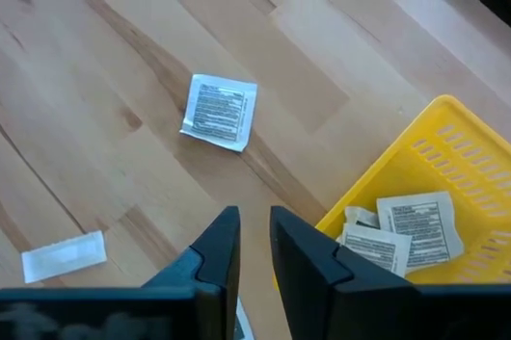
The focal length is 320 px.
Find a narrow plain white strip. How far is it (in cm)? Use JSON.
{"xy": [75, 253], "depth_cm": 22.8}
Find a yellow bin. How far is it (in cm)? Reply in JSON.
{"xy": [448, 155], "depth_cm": 21.1}
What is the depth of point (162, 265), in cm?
22.6
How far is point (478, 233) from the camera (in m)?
0.22
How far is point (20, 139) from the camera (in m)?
0.24
